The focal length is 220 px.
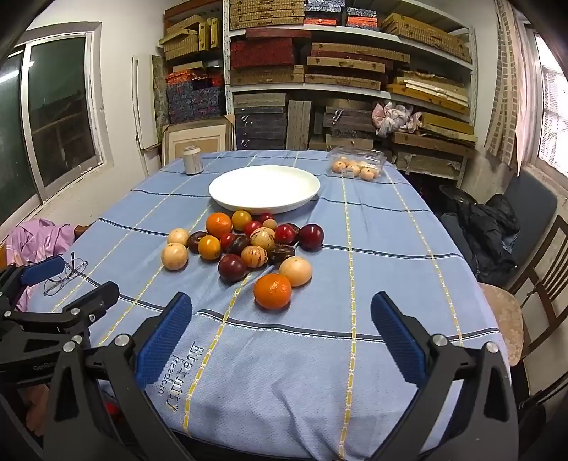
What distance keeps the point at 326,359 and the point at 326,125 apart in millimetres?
1517

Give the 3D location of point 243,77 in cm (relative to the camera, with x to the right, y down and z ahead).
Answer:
(-26.3, -111.5, 124.7)

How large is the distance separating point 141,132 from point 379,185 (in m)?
1.71

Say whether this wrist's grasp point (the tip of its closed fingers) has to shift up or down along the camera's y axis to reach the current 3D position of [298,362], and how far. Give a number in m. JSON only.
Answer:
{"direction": "down", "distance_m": 0.102}

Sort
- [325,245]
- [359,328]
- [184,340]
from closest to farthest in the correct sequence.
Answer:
[184,340], [359,328], [325,245]

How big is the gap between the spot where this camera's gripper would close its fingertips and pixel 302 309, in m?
0.15

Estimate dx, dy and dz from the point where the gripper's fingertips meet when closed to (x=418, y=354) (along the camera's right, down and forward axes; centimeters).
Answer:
(5.0, 0.8, -7.0)

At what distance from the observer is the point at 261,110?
4.651ft

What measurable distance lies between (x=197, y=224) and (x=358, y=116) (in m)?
1.40

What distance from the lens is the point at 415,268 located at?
30.9cm

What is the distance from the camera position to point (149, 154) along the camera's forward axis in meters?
1.49

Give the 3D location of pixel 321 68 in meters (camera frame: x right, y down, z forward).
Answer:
(0.281, -1.137, 1.164)

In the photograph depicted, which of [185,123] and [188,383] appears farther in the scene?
[185,123]

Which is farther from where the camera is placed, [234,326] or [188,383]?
[234,326]

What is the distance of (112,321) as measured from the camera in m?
0.22

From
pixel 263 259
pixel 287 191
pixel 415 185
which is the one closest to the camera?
pixel 263 259

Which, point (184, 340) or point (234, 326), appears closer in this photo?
point (184, 340)

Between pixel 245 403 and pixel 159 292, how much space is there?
0.672 feet

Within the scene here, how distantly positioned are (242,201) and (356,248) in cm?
26.7

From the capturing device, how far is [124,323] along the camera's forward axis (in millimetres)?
226

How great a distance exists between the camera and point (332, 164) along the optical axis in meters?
0.66

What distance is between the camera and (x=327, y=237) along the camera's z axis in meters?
0.39

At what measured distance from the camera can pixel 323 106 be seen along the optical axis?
4.526ft

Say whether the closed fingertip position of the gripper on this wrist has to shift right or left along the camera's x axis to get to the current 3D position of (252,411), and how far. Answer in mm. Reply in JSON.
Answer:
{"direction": "left", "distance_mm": 28}

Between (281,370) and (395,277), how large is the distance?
0.22 m

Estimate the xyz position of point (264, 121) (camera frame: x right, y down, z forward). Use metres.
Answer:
(-0.118, -0.829, 1.461)

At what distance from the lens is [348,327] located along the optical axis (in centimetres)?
23.8
